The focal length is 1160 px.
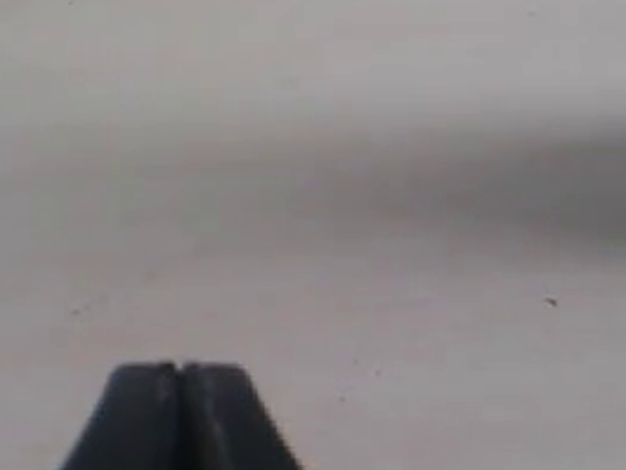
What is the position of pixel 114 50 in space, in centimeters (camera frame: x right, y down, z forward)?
(-8.6, -8.0, 49.6)

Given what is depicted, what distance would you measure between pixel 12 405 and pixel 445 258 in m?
0.150

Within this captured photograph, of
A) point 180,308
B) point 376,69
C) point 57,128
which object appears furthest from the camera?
point 376,69

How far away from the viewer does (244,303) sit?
37.8 cm

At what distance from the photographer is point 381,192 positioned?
16.71 inches

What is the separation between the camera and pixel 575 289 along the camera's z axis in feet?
1.276

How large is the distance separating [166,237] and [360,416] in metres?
0.099

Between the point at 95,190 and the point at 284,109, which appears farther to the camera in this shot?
the point at 284,109

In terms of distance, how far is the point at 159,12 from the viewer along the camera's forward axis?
52.2cm

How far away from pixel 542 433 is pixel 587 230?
9.4cm

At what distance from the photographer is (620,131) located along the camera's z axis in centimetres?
45.9

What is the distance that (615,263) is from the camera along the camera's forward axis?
15.74 inches

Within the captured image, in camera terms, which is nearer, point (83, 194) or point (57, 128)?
point (83, 194)

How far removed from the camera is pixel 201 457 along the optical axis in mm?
97

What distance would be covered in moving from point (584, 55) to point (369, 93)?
96 millimetres

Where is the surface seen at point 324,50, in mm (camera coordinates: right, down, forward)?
(5, -79, 500)

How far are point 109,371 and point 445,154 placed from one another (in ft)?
0.526

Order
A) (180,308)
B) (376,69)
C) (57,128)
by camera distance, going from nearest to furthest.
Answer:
(180,308)
(57,128)
(376,69)

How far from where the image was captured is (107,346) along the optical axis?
0.361 meters

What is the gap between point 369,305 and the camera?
0.379 m

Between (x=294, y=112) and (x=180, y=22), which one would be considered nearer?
(x=294, y=112)

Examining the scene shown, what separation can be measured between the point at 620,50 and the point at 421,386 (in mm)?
217

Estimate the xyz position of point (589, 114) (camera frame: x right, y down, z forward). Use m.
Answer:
(0.107, -0.047, 0.467)
